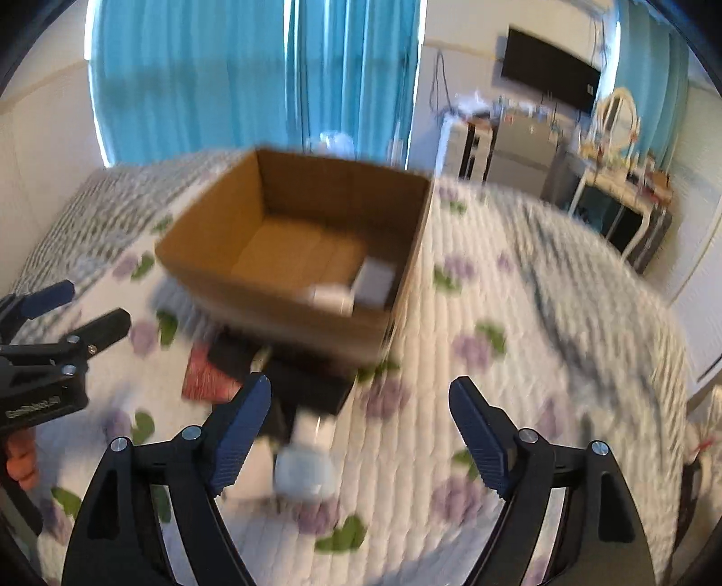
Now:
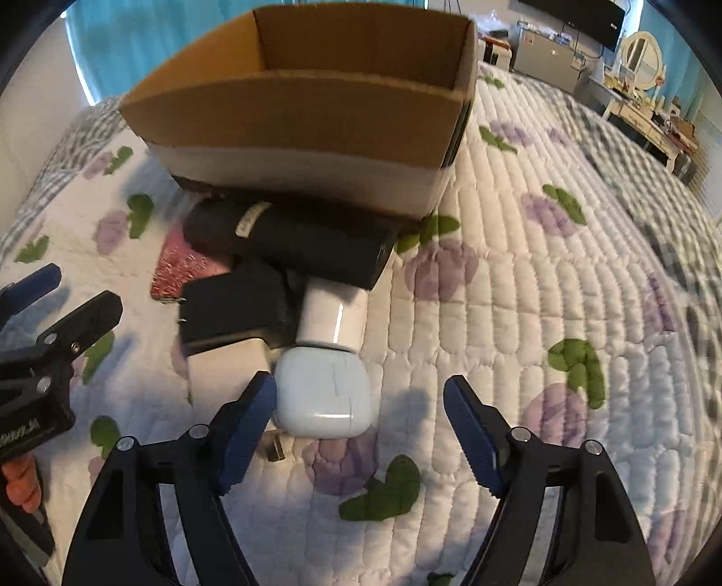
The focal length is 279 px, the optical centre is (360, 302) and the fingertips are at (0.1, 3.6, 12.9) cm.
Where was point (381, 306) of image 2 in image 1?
[344, 423]
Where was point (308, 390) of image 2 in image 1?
[295, 472]
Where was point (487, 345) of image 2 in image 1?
[410, 450]
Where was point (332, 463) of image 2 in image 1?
[311, 517]
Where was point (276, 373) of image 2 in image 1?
[276, 461]
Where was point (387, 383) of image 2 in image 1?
[346, 471]
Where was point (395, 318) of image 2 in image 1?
[352, 431]
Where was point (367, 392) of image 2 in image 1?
[333, 476]
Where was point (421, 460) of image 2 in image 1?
[366, 519]
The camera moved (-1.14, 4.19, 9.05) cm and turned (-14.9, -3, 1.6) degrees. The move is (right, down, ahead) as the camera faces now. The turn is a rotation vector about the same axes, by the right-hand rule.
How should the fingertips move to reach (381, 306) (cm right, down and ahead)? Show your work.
In image 1: (344, 423)
Lens distortion: too large to triangulate
Depth ≈ 16.0 cm
Right of the camera = (x − centre x) × depth ÷ focal length = (381 − 360) × 16.0 ÷ 279 = 1.2 cm
Down from the camera = (y − centre y) × depth ÷ focal length = (306 − 302) × 16.0 ÷ 279 = 0.2 cm
From the fingertips = (right, down, depth) − fingertips = (1.2, 0.2, 16.0) − (0.1, 3.6, 12.9) = (1.1, -3.4, 3.1) cm
Would the fingertips close on that exact spot? no
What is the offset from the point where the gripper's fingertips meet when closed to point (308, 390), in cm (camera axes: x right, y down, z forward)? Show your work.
In image 1: (295, 472)
Lens distortion: too large to triangulate
Depth ≈ 12.0 cm
Right of the camera ≈ -2.4 cm
Down from the camera ≈ 4.0 cm
From the fingertips = (right, down, depth) − fingertips = (-2.4, 4.0, 12.0) − (0.1, 3.6, 12.9) = (-2.5, 0.4, -0.9) cm
Would the fingertips close on that exact spot? maybe
